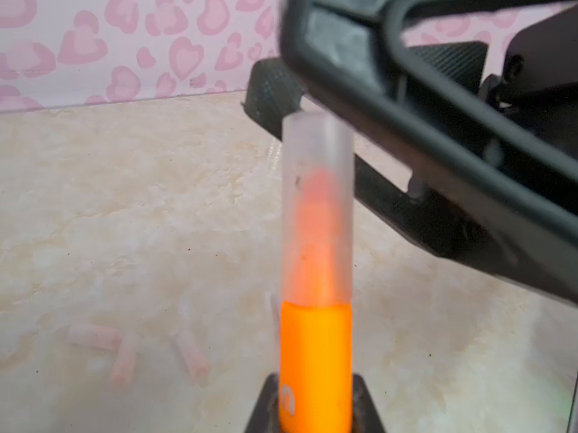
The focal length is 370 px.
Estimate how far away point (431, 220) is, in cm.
11.9
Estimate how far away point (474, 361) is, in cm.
40.0
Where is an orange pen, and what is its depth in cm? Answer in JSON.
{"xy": [316, 398], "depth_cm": 6.9}
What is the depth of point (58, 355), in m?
0.282
